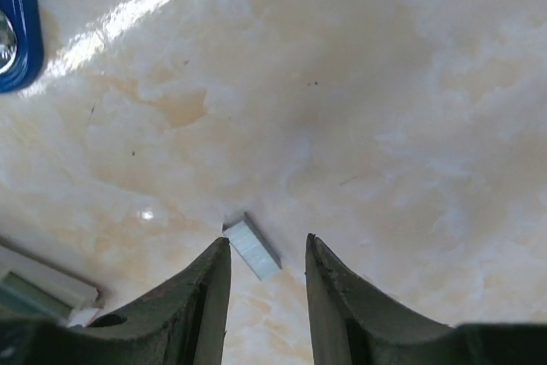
Query: Left or right of the claw is the blue stapler?
Result: left
Query: Tell me how much farther the gripper must advance to line up with the blue stapler. A rough figure will do.
Result: about 47 mm
